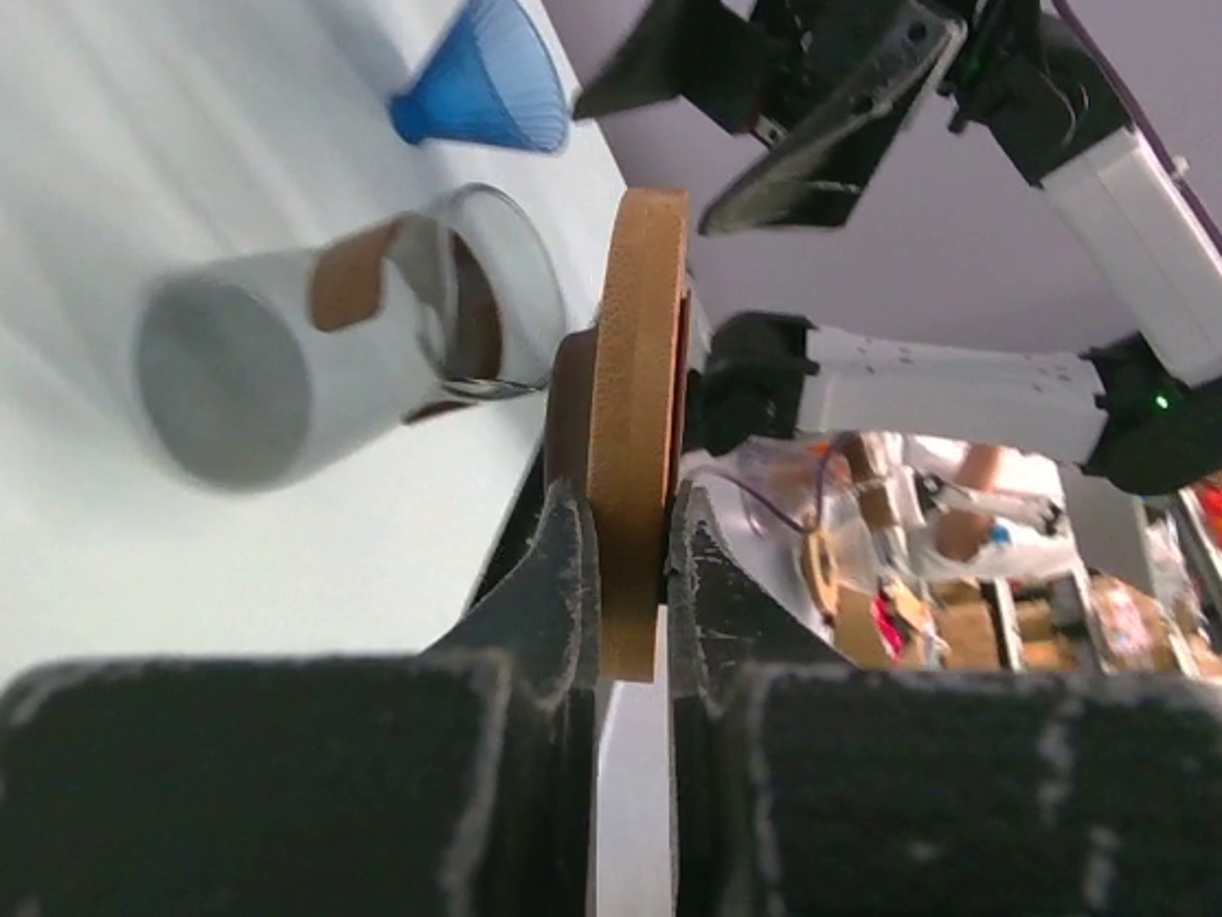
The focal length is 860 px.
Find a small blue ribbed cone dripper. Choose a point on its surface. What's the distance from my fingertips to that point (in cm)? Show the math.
Where the fingertips would meet: at (641, 499), depth: about 14.9 cm
Small blue ribbed cone dripper: at (485, 88), depth: about 43.7 cm
Ahead = object depth - fingertip depth = 43.7 - 14.9 = 28.8 cm
Right of the fingertips: about -8.3 cm
Down from the fingertips: about -17.5 cm
Total distance = sqrt(ahead^2 + right^2 + down^2) = sqrt(28.8^2 + (-8.3)^2 + (-17.5)^2) = 34.7 cm
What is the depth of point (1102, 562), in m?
1.159
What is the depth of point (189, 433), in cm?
30.8
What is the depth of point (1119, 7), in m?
0.704
